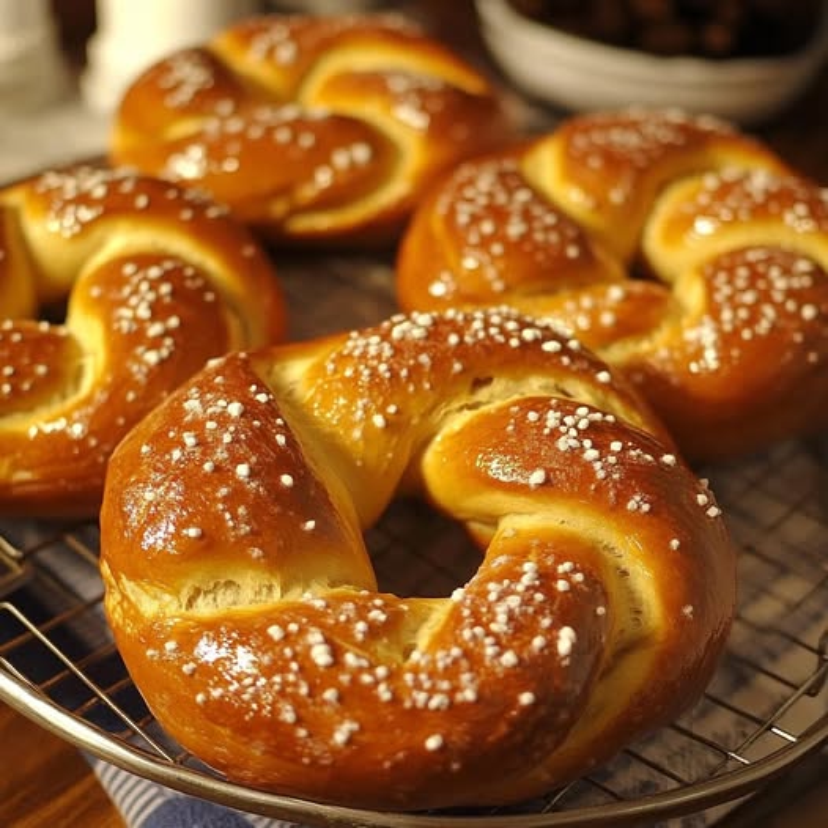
**Question:** What's the camera depth reading for point x=528, y=408?
1: 976mm
2: 1565mm
3: 609mm
4: 380mm
**Answer:** 4

**Question:** Estimate how far from the lens the soft pretzel at x=365, y=654 is.
1: 335mm
2: 174mm
**Answer:** 1

**Question:** Please determine how far apart point x=495, y=380 and the soft pretzel at x=365, y=654 are.
1: 38mm
2: 83mm
3: 18mm
**Answer:** 2

**Question:** how far is point x=140, y=515 from point x=528, y=408 in real life
1: 86mm
2: 39mm
3: 18mm
4: 8mm
**Answer:** 1

**Question:** Do you think point x=553, y=252 or point x=140, y=515 is closer to the camera?
1: point x=140, y=515
2: point x=553, y=252
**Answer:** 1

